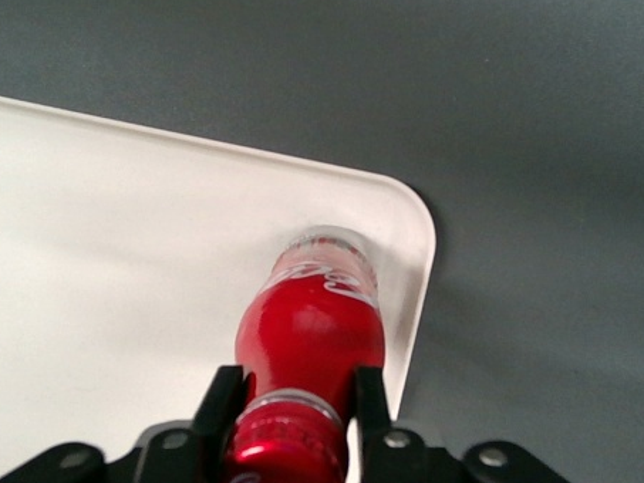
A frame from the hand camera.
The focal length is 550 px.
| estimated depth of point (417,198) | 29 cm |
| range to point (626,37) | 27 cm |
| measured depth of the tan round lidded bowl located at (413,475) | no tan round lidded bowl in this image |
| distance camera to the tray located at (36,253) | 33 cm |
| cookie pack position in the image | not in the image |
